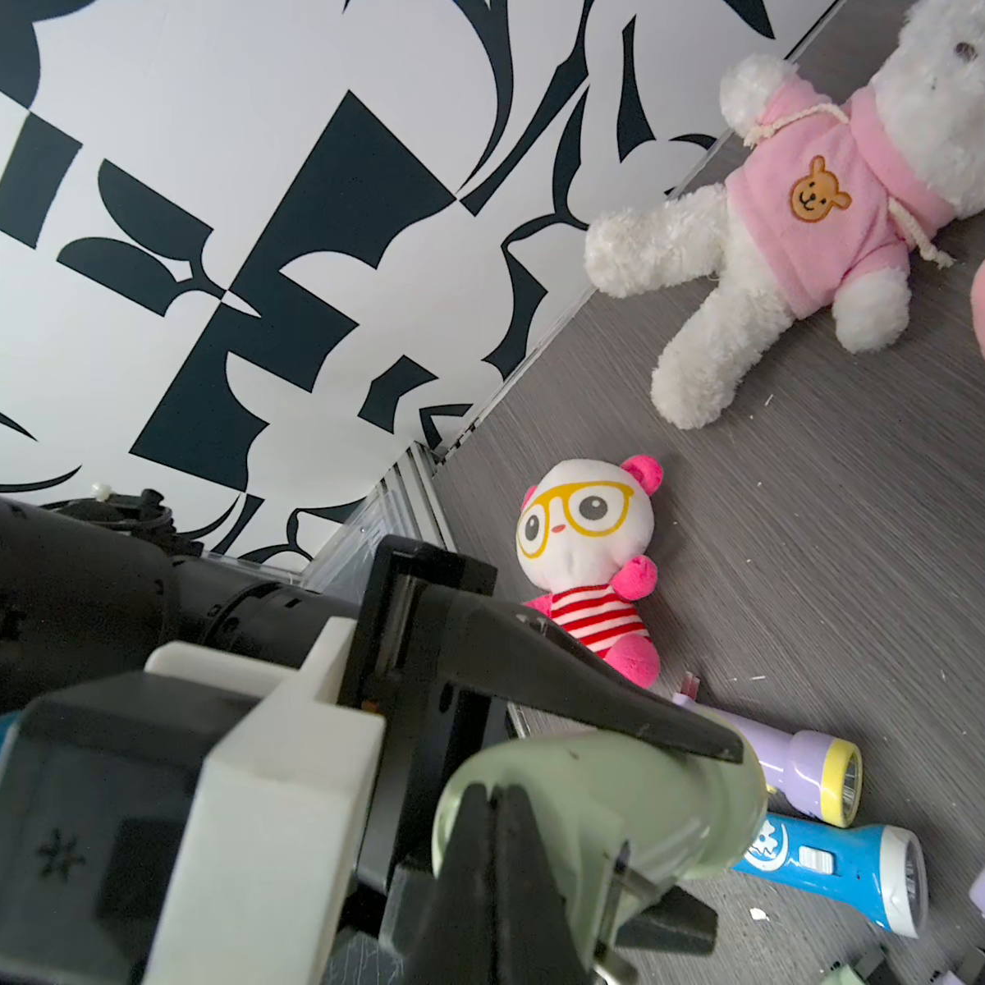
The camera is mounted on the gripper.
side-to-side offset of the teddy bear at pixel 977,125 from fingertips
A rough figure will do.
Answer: Right by 274 mm.
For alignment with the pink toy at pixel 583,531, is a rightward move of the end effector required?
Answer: Yes.
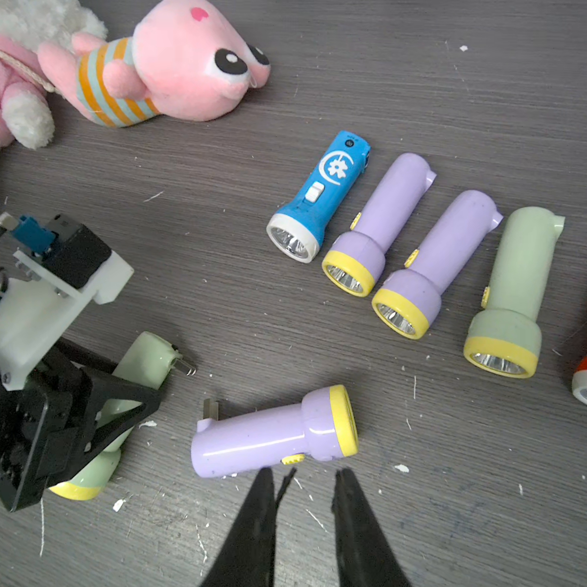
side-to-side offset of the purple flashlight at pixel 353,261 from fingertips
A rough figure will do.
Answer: Right by 29 mm.
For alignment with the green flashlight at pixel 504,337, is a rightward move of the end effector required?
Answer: Yes.
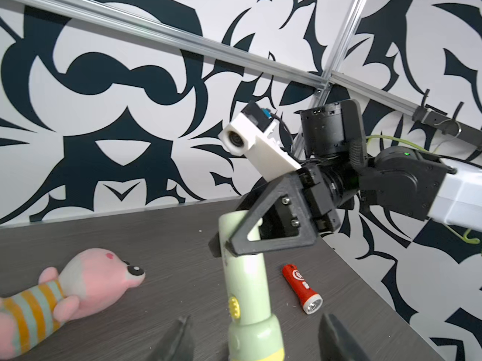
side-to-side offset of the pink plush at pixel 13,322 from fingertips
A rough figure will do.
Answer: Left by 309 mm.
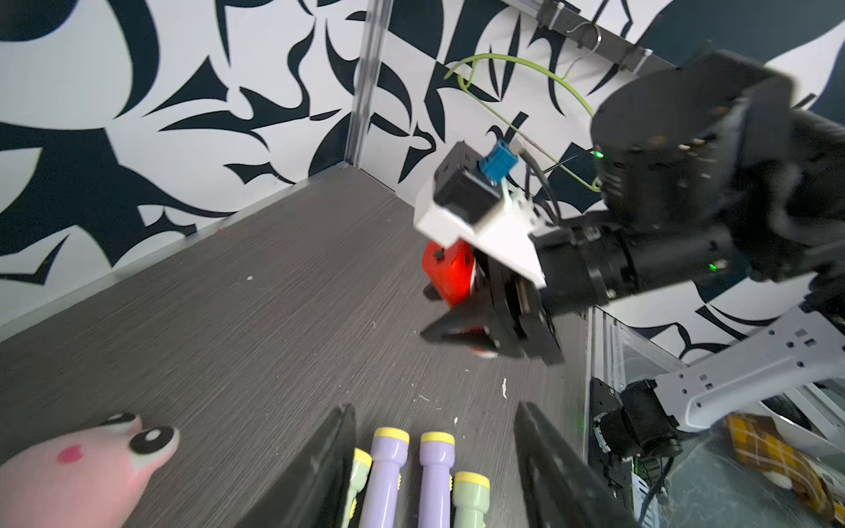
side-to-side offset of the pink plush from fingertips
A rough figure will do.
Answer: Left by 276 mm.
